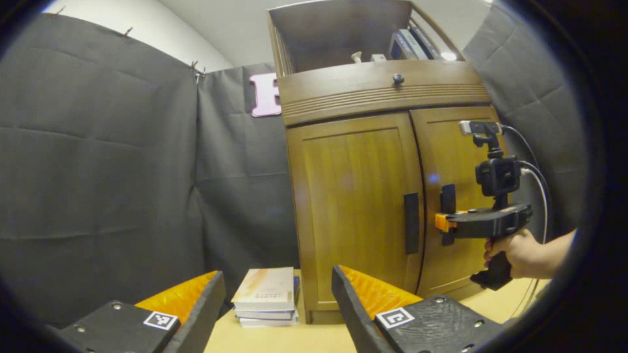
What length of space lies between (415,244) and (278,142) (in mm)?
931

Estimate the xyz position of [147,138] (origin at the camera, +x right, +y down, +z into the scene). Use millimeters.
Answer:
(-809, -216, 769)

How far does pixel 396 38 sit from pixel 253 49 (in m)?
1.953

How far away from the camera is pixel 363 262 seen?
465 mm

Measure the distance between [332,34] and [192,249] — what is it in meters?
1.416

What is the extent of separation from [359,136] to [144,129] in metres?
0.995

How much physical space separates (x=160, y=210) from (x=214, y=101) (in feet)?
2.819

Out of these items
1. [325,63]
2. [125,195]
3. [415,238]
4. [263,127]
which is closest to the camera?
[415,238]

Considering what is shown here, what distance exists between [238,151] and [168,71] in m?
0.820

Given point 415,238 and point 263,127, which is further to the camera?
point 263,127

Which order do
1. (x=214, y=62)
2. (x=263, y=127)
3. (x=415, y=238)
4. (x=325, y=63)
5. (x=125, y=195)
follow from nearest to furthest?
(x=415, y=238) < (x=125, y=195) < (x=325, y=63) < (x=263, y=127) < (x=214, y=62)

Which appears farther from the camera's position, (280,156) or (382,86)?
(280,156)

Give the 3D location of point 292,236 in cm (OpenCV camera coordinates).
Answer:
(-10.9, 37.4, 108.5)

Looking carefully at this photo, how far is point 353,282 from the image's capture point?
0.434 feet

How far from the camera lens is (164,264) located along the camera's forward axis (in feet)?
2.335

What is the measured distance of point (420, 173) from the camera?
43.8cm

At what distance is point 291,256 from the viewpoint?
42.87 inches

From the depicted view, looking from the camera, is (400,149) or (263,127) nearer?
(400,149)

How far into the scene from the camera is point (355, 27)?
0.701 m

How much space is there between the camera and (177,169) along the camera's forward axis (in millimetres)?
928

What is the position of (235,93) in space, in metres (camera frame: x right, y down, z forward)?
(-0.500, -0.634, 1.208)

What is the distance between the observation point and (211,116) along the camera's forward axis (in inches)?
44.72

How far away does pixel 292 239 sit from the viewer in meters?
1.085
